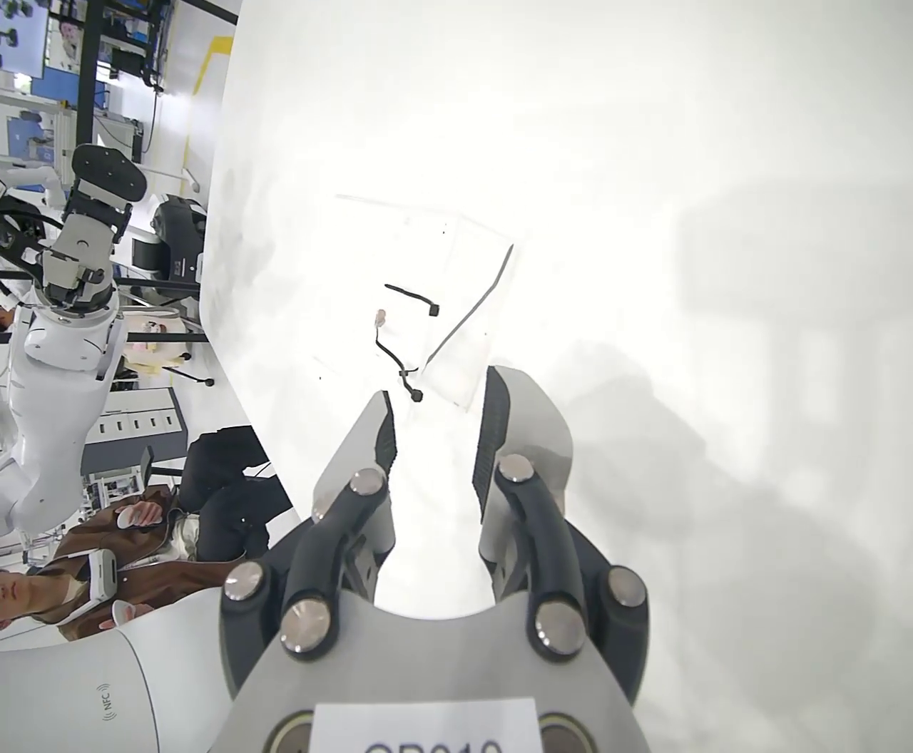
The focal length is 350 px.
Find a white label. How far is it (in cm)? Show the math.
Pixel: (467, 725)
Endpoints: (314, 725), (538, 725)
Size in pixels = 538 - 314 = 224 px
True size: about 3.8 cm
Distance from the camera = focal length * true size / size in pixels = 350 * 3.8 / 224 = 5.9 cm
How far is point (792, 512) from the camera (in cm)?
10.4
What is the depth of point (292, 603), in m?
0.065
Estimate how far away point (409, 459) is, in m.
0.234
